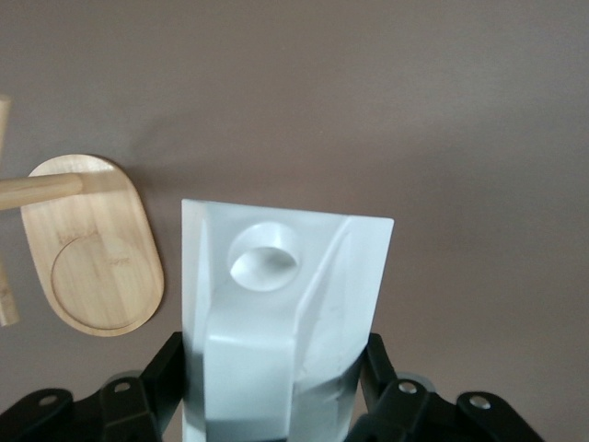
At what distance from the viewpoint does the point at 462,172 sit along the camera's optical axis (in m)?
0.433

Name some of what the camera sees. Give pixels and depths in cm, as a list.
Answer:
- faceted cup (277, 322): 12.1 cm

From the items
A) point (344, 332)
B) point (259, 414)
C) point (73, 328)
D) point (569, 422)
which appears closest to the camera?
point (259, 414)

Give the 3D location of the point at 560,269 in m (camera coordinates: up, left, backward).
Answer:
(-0.059, -0.349, -0.468)

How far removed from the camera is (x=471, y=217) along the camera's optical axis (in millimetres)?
445

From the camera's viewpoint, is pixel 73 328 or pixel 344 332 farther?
pixel 73 328

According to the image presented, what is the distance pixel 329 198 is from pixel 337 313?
0.975 ft

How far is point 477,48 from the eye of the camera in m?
0.406

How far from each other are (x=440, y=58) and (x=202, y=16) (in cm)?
26.9

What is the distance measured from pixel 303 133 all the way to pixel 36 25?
0.301 m

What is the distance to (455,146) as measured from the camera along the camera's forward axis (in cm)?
42.6

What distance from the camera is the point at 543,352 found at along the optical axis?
49.2 cm

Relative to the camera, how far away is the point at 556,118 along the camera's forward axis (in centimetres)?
42.8

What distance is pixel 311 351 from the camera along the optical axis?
136 mm

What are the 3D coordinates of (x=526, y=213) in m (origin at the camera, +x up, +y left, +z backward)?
(0.015, -0.291, -0.449)

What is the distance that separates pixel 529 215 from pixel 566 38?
20.8 centimetres

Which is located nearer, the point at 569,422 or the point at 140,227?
the point at 140,227

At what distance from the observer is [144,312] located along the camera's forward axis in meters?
0.430
